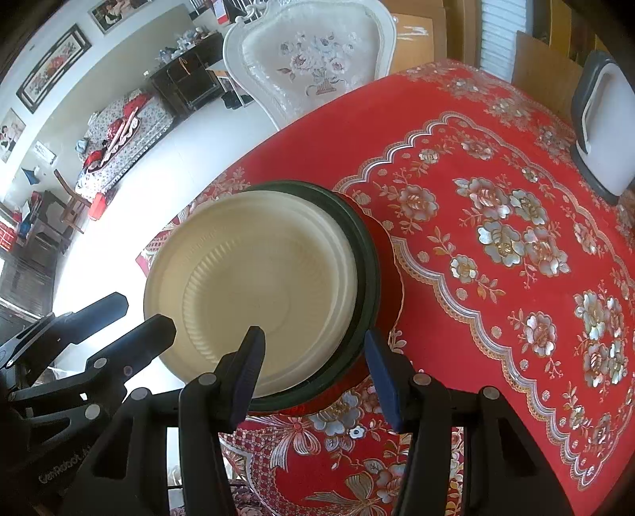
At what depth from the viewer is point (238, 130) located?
1.751 metres

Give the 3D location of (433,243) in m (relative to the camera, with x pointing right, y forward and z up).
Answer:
(0.117, 0.220, 0.025)

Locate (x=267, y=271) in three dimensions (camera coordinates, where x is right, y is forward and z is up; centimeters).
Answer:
(-3.5, 17.7, -0.1)

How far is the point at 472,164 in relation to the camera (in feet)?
0.798

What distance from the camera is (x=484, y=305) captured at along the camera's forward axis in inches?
7.26

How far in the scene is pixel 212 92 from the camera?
86.42 inches

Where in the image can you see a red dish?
[391,274]

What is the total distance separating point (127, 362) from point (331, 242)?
0.435 ft

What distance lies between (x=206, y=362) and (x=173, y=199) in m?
1.882

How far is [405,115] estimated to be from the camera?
0.995ft

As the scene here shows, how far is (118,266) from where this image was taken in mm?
1539

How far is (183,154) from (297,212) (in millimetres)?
2354

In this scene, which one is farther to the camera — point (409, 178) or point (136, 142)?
point (136, 142)

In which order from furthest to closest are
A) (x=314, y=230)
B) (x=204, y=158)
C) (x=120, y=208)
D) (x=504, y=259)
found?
(x=120, y=208) → (x=204, y=158) → (x=504, y=259) → (x=314, y=230)

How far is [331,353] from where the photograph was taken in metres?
0.134

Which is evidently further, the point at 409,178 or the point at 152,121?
the point at 152,121

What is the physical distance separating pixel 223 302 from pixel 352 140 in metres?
0.270

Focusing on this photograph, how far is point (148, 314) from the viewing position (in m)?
0.145
